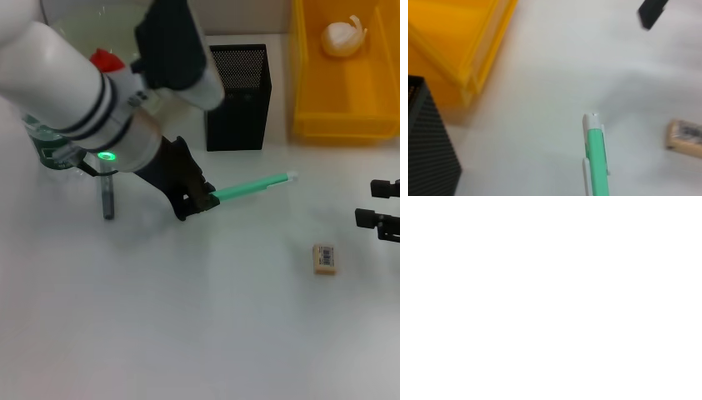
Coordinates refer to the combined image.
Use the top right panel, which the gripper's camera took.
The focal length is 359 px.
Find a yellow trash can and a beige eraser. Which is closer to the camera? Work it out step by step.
Yellow trash can: at (453, 16), depth ≈ 34.8 cm
Beige eraser: at (689, 138), depth ≈ 26.0 cm
Depths: 26.0 < 34.8
Closer: beige eraser
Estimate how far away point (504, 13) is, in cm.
30.4
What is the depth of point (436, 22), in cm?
34.6
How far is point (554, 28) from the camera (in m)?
0.34
